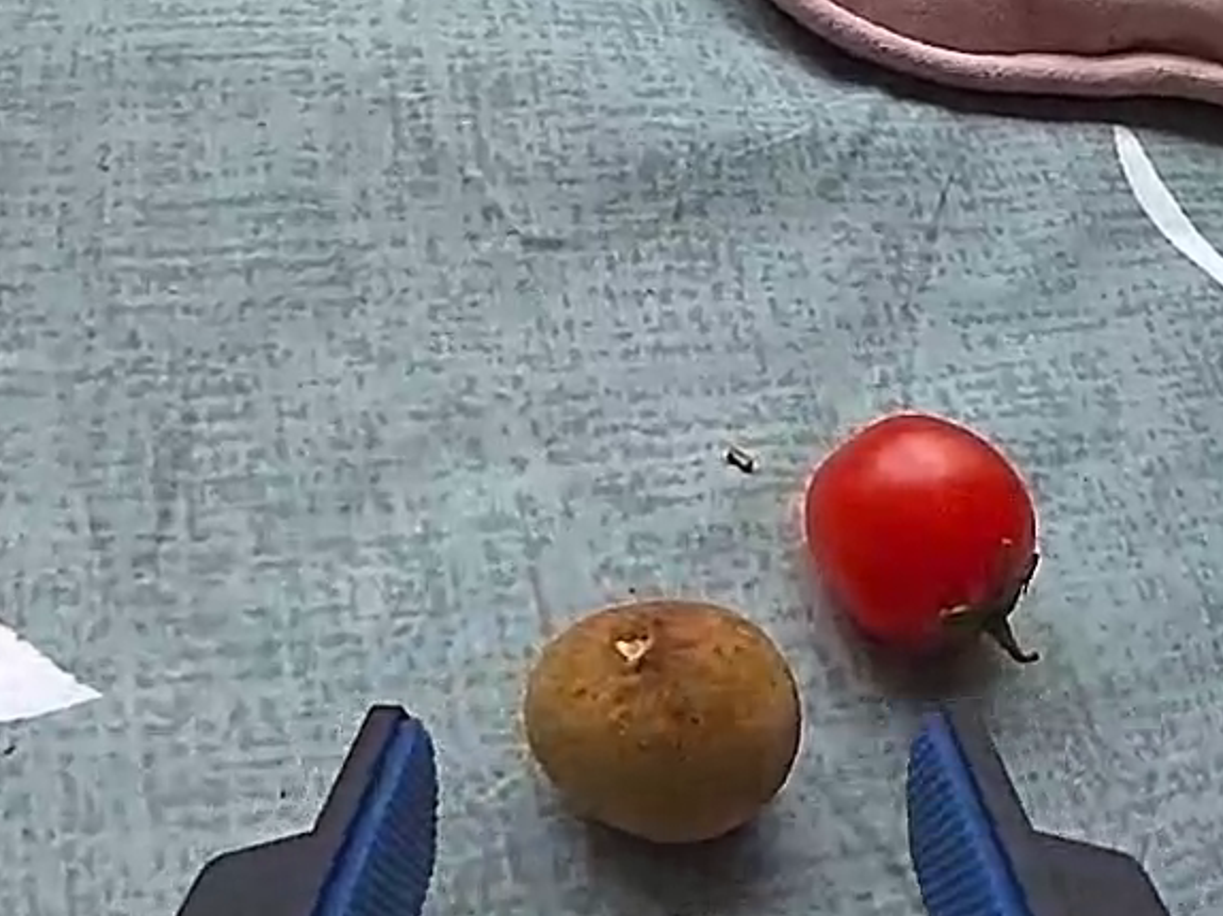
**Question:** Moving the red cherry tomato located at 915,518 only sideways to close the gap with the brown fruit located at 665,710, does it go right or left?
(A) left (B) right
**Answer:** (A) left

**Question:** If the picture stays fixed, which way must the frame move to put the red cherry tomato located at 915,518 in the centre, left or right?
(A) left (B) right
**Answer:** (B) right

